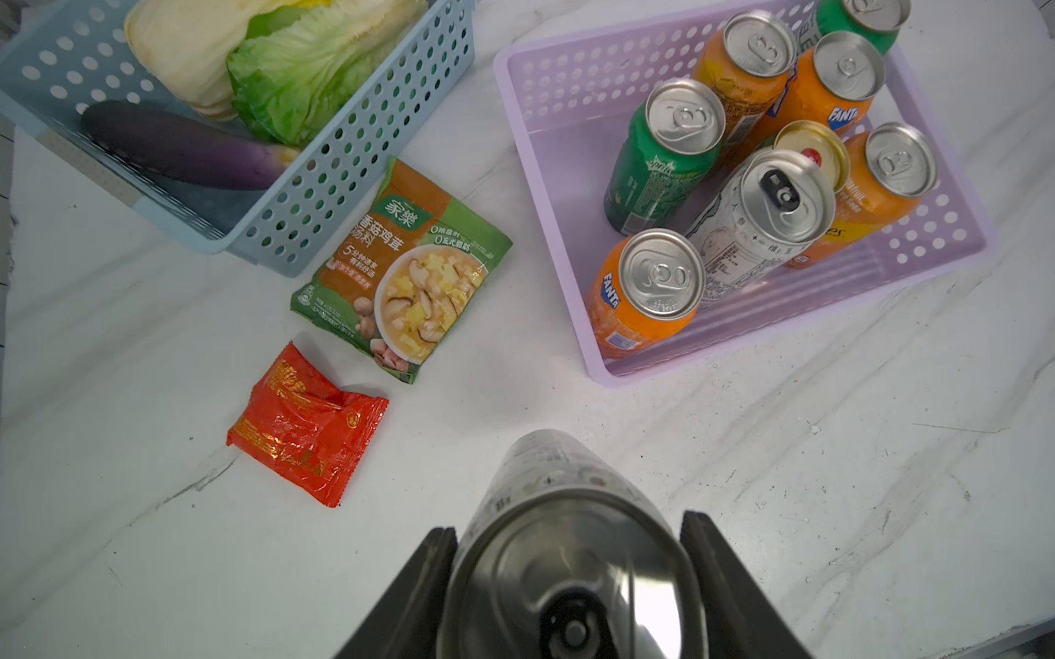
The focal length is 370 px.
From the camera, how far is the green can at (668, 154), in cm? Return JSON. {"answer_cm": 24.3}
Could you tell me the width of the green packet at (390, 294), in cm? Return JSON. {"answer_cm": 11.5}
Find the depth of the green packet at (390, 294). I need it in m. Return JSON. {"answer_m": 0.308}
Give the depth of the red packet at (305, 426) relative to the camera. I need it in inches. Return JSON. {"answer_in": 10.9}
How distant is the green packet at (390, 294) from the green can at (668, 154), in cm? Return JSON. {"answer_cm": 23.3}
